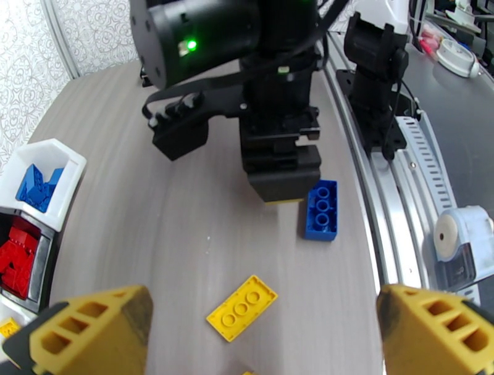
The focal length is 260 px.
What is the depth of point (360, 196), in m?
0.292
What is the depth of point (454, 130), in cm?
34.3
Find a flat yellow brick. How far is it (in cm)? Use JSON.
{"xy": [242, 306], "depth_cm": 21.8}
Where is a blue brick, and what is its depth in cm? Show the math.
Pixel: (321, 210)
Endpoints: (305, 210), (337, 210)
Size in the image = 337 - 305 = 32 px
Real size ≈ 3.4 cm
Distance from the camera = focal length · real size / size in the image = 260 · 3.4 / 32 = 27.6 cm
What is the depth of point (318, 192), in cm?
27.4
